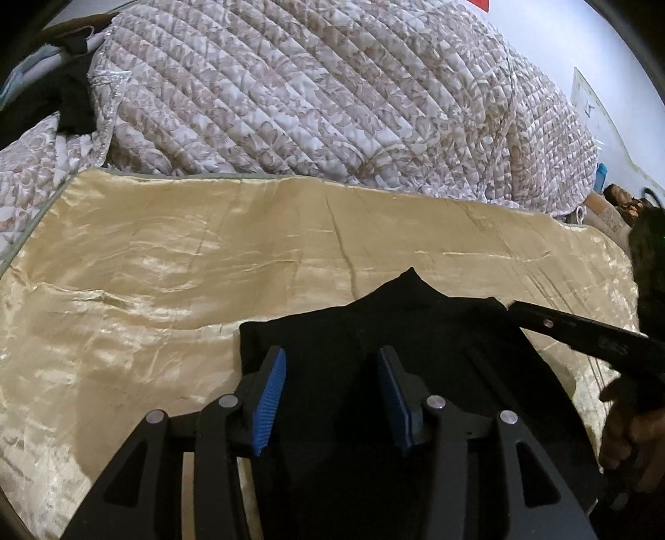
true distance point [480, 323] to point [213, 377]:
186 mm
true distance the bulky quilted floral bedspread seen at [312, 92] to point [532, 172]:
550 mm
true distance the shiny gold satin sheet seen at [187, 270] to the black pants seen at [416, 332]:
191 mm
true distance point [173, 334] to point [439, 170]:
511 mm
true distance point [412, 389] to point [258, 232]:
221 mm
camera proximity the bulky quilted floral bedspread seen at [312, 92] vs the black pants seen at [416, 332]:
The black pants
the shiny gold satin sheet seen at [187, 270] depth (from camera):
202 mm
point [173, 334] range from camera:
153 mm
